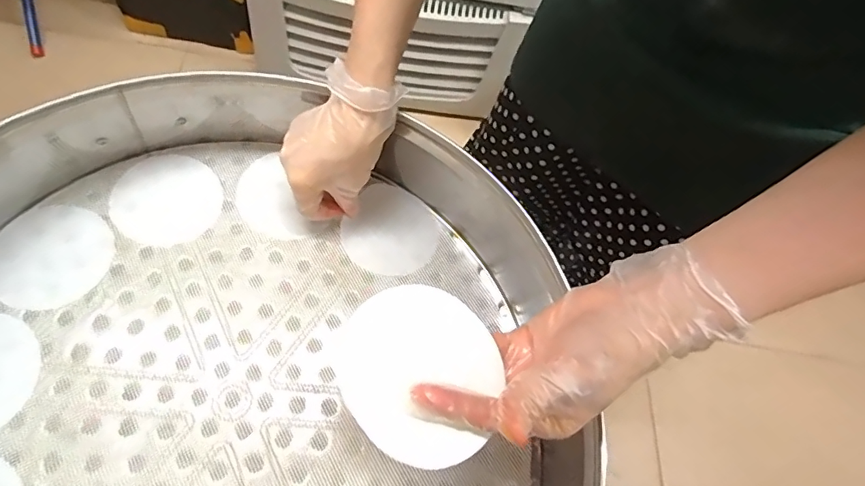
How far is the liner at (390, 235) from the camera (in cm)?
47.5
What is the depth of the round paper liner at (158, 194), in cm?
46.4
